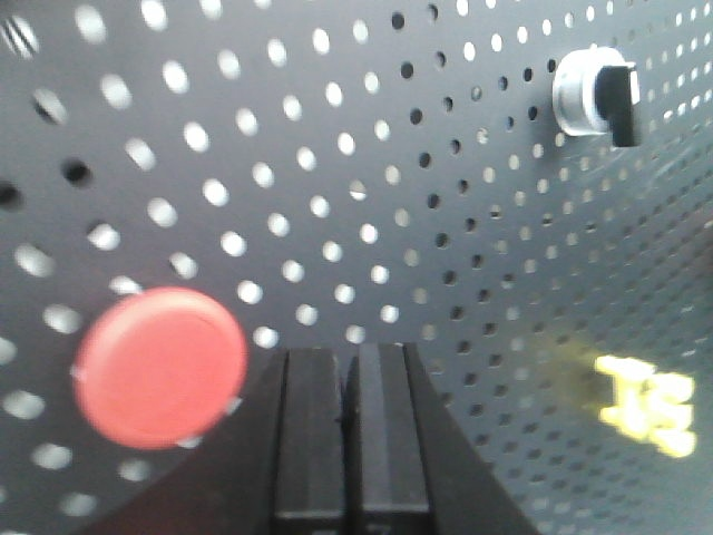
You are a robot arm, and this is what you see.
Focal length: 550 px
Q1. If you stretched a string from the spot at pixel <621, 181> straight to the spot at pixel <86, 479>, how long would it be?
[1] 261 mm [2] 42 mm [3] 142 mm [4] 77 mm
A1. 1

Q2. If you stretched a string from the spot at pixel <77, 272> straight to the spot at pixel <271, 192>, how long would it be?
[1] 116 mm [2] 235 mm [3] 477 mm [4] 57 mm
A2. 4

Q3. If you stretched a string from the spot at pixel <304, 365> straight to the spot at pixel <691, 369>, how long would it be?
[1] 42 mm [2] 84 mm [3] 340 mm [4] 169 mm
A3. 3

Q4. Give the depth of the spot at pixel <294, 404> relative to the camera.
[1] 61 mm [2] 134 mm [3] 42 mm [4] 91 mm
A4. 4

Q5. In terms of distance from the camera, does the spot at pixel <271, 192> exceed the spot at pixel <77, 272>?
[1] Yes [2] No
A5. 1

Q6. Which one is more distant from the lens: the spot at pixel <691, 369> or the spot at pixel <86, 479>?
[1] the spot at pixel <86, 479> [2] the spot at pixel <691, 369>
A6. 2

